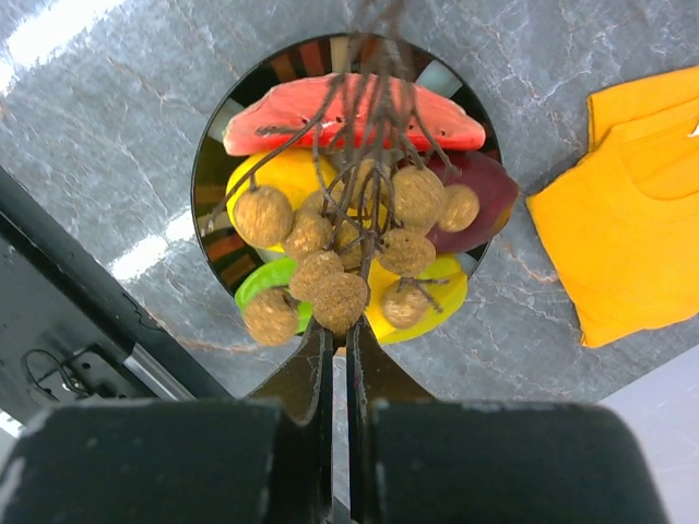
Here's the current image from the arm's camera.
> Locate a black plate and estimate the distance from the camera (cm). Format: JSON
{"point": [208, 175], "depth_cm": 28.1}
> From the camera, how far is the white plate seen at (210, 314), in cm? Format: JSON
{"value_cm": null}
